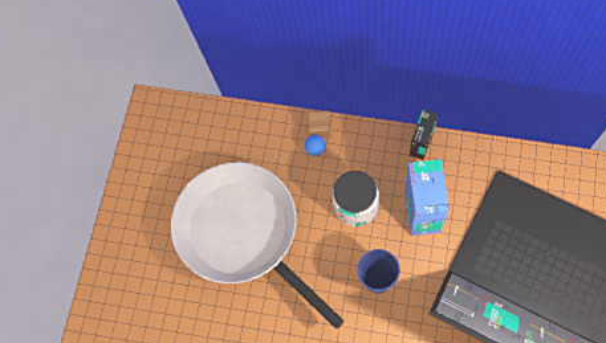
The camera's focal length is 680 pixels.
**Question:** Is the block at (318, 123) less than 9 feet away from where the picture was taken?
[a] No [b] Yes
**Answer:** [b]

**Question:** Work out how far the pan at (239, 228) is from the camera's viewpoint.
[a] 4.4 feet [b] 7.3 feet
**Answer:** [a]

**Question:** Find the depth of point (280, 213).
[a] 9.5 feet [b] 20.6 feet [c] 4.4 feet
**Answer:** [c]

**Question:** Estimate the distance from the camera to the cup at (378, 270).
[a] 1.3 feet [b] 7.5 feet [c] 2.4 feet [d] 4.2 feet
**Answer:** [d]

**Question:** Identify whichever of the jar at (356, 197) and point (100, 166) lies farther from the camera.
[a] the jar at (356, 197) [b] point (100, 166)
**Answer:** [b]

**Question:** What's the camera's distance to point (226, 212)?
[a] 9.5 feet [b] 4.4 feet
**Answer:** [b]

**Question:** So how far away from us is point (455, 272) in this picture?
[a] 2.1 feet [b] 4.1 feet
**Answer:** [b]

**Question:** Could you estimate how far point (541, 212) is from the camera?
[a] 4.2 feet [b] 1.9 feet
**Answer:** [a]

